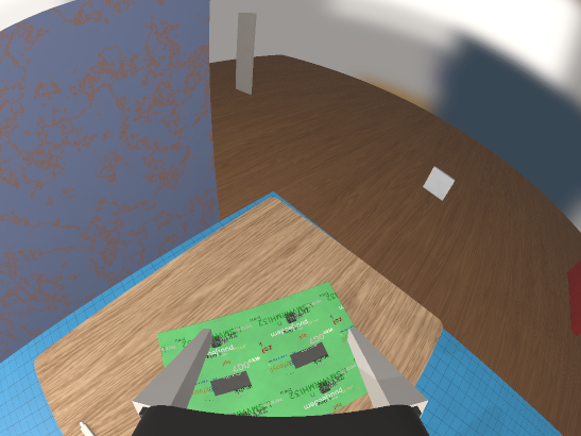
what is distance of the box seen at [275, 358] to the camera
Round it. 10in
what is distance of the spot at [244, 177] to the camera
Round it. 66in
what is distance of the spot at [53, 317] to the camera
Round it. 18in
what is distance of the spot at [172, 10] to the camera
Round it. 13in
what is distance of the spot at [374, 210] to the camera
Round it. 64in
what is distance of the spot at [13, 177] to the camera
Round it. 10in
